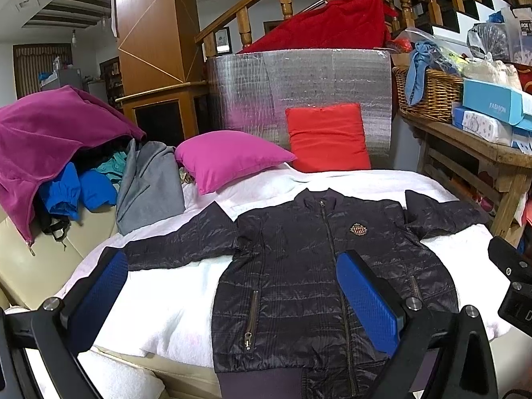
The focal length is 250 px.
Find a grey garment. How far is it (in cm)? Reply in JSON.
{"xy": [151, 195], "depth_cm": 85.8}
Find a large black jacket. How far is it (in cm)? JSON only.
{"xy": [291, 343], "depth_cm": 32.9}
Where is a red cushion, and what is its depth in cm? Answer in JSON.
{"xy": [327, 136], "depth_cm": 112.0}
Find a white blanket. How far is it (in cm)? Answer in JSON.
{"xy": [160, 313], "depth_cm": 44.8}
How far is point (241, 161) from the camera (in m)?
0.853
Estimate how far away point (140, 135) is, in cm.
105.9
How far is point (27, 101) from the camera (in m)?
0.581
